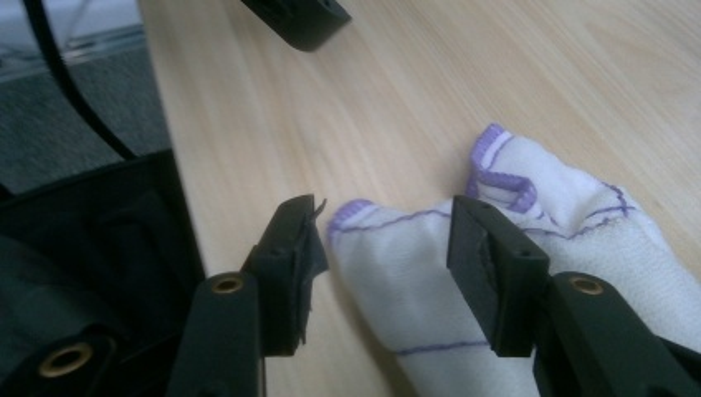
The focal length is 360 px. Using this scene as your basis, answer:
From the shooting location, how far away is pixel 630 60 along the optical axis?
206 millimetres

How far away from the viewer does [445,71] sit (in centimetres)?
19.3

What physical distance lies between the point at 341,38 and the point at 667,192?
0.178 m

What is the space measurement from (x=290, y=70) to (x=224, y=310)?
153mm

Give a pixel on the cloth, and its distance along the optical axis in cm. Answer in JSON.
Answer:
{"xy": [430, 290], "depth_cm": 11.3}

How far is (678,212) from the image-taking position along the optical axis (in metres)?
0.161

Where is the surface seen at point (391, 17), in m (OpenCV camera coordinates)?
(0.024, -0.107, 0.211)

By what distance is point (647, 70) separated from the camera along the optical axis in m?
0.203

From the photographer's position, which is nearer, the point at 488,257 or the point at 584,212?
the point at 488,257

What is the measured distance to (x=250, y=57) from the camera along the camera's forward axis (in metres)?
0.190

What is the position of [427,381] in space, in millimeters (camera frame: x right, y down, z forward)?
(26, 61, 119)

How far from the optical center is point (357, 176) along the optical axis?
16.1 centimetres

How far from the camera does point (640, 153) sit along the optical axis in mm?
176

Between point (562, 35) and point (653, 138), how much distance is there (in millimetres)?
79

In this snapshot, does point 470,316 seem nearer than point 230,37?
Yes

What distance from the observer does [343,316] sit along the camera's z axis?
0.436 ft

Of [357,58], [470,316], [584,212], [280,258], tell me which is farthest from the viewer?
[357,58]

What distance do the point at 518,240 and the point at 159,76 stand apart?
0.183 metres
